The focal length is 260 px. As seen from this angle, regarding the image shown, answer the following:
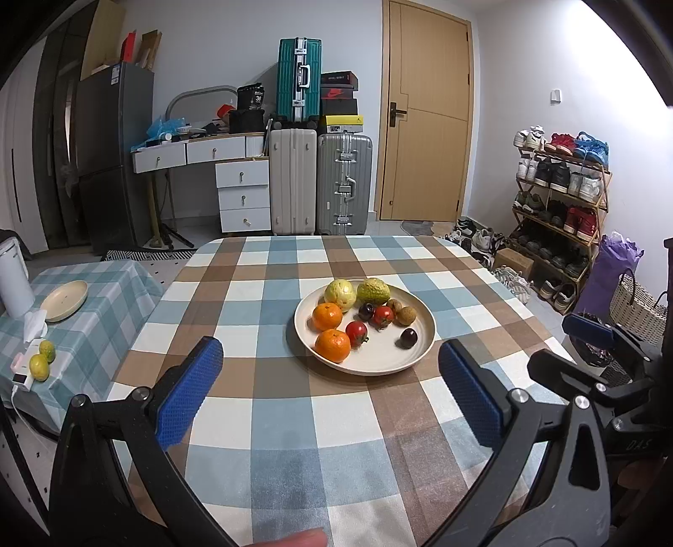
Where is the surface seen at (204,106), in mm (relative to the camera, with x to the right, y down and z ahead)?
(-1161, -1468, 1865)

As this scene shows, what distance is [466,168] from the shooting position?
2.51 meters

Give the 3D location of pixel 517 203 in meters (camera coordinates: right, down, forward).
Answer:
(1.441, -0.470, 1.563)

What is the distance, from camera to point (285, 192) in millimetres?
1863

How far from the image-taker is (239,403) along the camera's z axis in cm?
27.8

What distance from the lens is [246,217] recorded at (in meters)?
1.94

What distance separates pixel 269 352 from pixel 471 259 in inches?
23.88

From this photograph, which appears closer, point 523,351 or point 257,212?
point 523,351

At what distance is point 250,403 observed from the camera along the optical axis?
0.920 feet

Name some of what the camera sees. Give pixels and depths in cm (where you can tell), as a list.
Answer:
- basket [637, 303]
- low side table [105, 295]
- dark plum [408, 338]: 36.8 cm
- shoe rack [560, 202]
- white kettle [13, 278]
- empty cream plate [64, 295]

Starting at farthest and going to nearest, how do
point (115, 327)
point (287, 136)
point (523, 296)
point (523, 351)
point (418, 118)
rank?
point (418, 118) > point (287, 136) > point (523, 296) > point (115, 327) > point (523, 351)

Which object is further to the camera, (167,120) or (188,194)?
(188,194)

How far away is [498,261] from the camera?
5.181ft

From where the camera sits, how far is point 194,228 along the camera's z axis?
2.32 m

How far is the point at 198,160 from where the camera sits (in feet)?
5.50

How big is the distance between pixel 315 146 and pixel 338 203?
469 millimetres

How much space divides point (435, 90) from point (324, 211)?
1845 millimetres

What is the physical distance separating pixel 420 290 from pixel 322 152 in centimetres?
152.0
